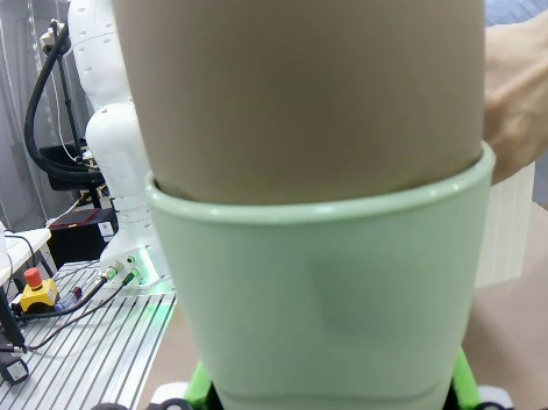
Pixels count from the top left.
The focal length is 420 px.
Q: Along the viewing direction, how far away is the point at <472, 76>? Roughly is fine. Reply in plain English.
A: Roughly 6 centimetres.
Q: How much more distant from the viewpoint is the point at <120, 354> than the point at <385, 311>? Roughly is fine. Reply in plain English.
A: The gap is 61 centimetres.
Q: What's the depth of the point at <445, 208> in this frame? Roughly is fine. Reply in plain English.
A: I'd say 6 centimetres.
Q: Please tell me the depth of the point at <470, 145> as seen from the camera. Roughly is fine. Reply in plain English.
A: I'd say 7 centimetres.
Q: Of the two, the point at <465, 126> and the point at <56, 200>, which is closest to the camera? Reply in plain English.
A: The point at <465, 126> is the nearer one.
